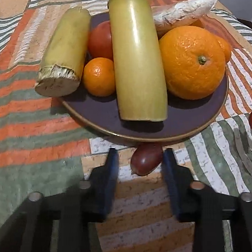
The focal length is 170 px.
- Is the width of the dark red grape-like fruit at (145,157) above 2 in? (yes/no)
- No.
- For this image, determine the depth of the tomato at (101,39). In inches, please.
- About 6 in.
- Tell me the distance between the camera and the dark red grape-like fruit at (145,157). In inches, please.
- About 5 in.
